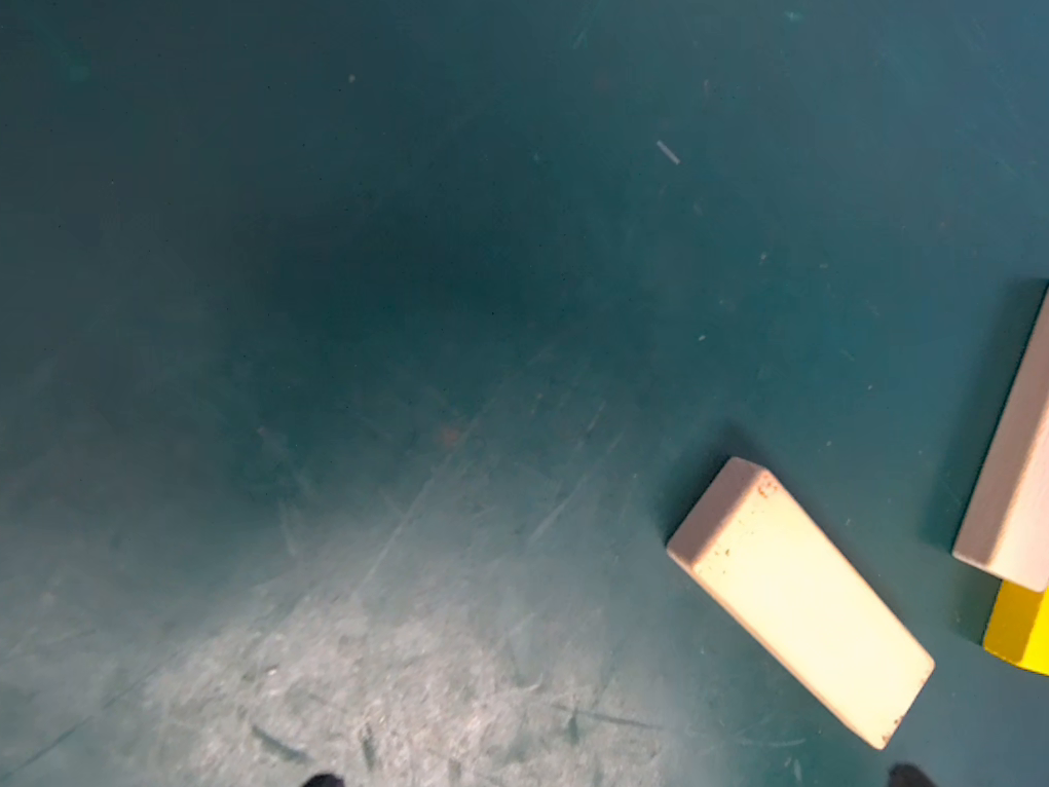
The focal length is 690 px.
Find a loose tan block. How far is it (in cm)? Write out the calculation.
Position in the image: (800, 600)
Edges: (763, 647), (848, 560)
Size in pixels = √((848 − 763)² + (647 − 560)²) = 122 px
True size ≈ 3.0 cm
Distance = focal length × true size ÷ size in pixels = 690 × 3.0 ÷ 122 = 17.0 cm
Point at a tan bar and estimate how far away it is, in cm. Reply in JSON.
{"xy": [1043, 432], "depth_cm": 20.0}
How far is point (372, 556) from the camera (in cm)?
13.9
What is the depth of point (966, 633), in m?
0.22
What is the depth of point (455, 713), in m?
0.15
